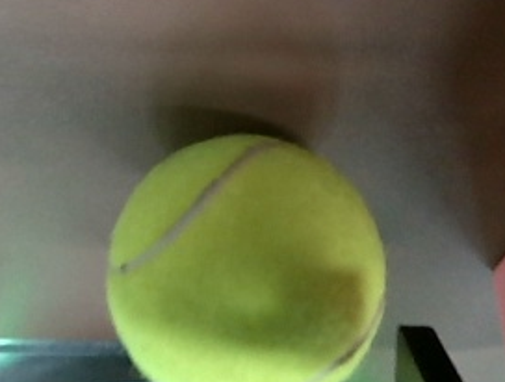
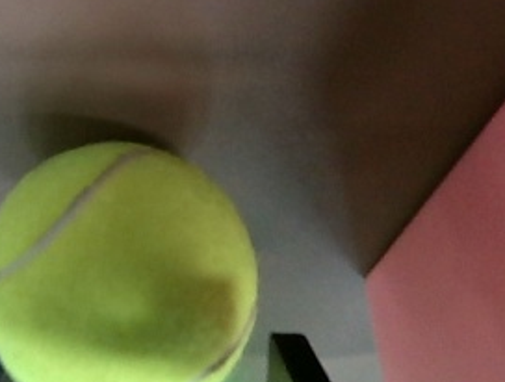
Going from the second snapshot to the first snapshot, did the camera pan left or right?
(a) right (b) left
(b)

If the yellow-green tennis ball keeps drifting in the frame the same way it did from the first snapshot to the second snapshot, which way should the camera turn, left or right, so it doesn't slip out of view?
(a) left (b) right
(a)

